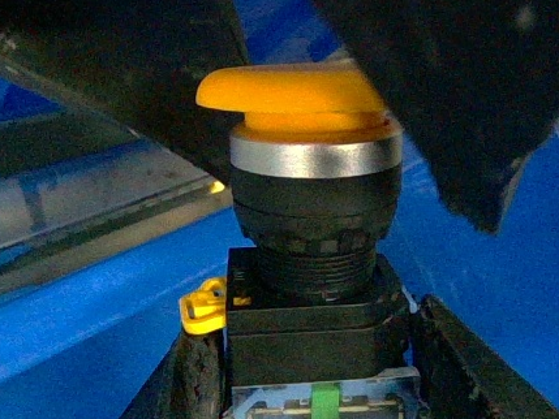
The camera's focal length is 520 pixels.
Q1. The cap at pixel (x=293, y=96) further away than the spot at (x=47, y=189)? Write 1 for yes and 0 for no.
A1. 0

